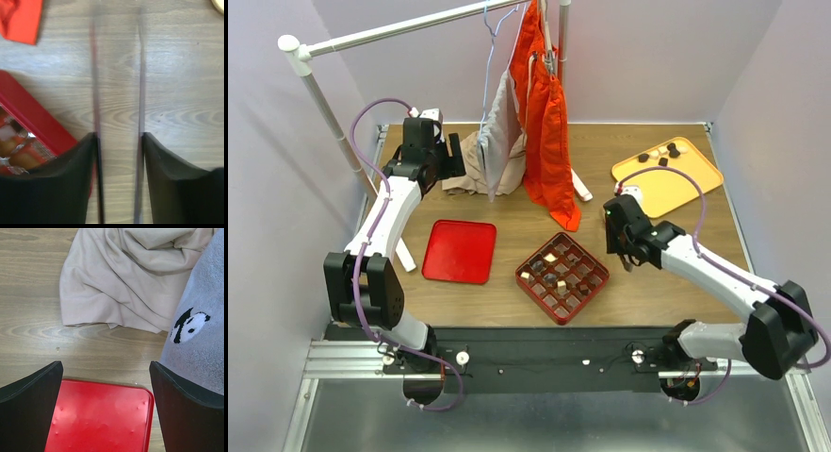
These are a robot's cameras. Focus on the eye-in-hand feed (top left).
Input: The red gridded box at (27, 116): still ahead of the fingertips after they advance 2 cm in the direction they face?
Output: yes
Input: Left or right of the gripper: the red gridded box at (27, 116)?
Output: left
